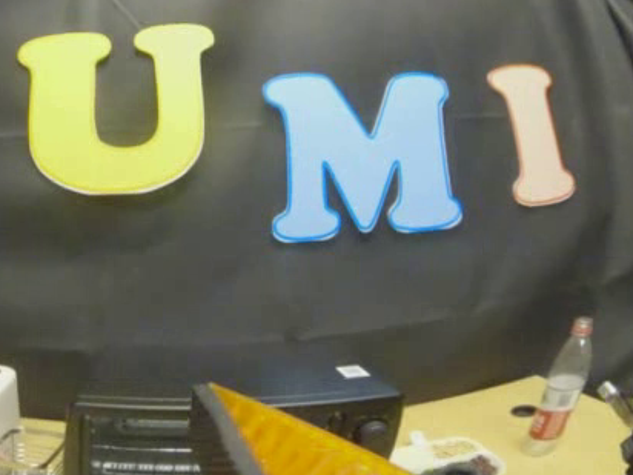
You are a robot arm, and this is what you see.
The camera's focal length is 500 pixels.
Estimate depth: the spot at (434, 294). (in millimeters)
Somewhere near 915 mm.
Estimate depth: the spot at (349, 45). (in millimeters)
Somewhere near 889 mm.
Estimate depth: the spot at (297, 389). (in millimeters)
Somewhere near 527 mm.
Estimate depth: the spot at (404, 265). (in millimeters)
Somewhere near 897 mm.
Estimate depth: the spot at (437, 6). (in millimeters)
Somewhere near 958 mm.
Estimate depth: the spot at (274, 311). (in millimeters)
Somewhere near 831 mm.
